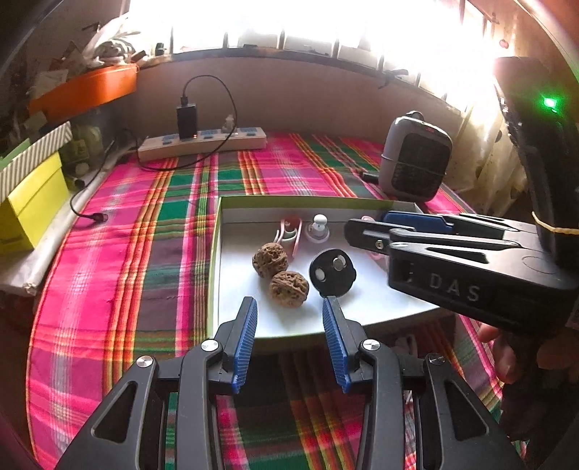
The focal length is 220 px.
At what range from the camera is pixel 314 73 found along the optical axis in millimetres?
430

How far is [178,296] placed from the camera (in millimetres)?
167

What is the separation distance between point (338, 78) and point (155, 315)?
2.010 ft

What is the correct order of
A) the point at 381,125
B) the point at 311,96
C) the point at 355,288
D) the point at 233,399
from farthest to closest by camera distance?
1. the point at 381,125
2. the point at 311,96
3. the point at 355,288
4. the point at 233,399

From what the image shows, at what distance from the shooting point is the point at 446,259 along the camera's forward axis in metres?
0.061

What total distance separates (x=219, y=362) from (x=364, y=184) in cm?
34.6

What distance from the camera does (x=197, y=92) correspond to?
407 millimetres

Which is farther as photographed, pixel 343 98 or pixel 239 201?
pixel 343 98

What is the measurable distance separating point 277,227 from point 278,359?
0.445ft

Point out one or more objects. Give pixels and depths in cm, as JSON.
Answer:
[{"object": "grey heater", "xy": [415, 157], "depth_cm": 27.8}, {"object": "shallow white box", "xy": [232, 289], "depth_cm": 17.7}, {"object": "white knob", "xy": [318, 227], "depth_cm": 21.6}, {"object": "pink clip", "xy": [288, 233], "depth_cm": 21.3}, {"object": "white power strip", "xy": [203, 142], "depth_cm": 35.7}]

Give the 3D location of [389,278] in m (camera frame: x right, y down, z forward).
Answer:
(0.040, 0.013, 0.083)

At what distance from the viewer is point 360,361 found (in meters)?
0.073

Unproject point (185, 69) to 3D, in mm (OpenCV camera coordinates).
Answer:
(-247, -418, 363)

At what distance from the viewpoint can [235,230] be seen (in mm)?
227

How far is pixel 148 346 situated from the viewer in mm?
132

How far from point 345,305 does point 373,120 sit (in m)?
0.573

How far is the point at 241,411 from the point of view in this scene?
11.4cm

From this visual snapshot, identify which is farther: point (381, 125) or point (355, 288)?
point (381, 125)
